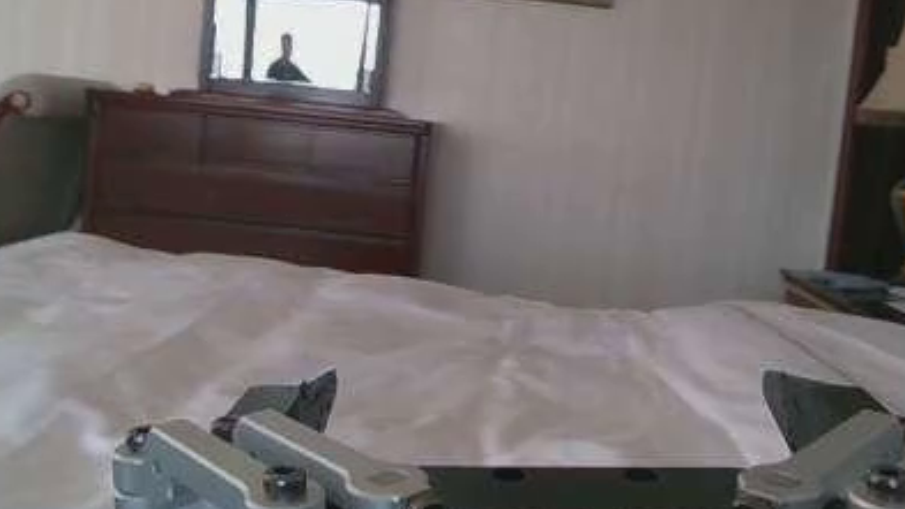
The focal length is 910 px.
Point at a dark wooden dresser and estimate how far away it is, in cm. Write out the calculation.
Position in the image: (194, 173)
Edge pixels: (89, 162), (421, 196)
Size in pixels = √((421 - 89)² + (196 - 162)²) = 334 px
Physical size ≈ 112.8 cm
Depth = focal length × physical size / size in pixels = 910 × 112.8 / 334 = 307.3 cm
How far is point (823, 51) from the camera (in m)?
3.522
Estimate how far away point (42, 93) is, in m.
2.817
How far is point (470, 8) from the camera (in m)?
3.500
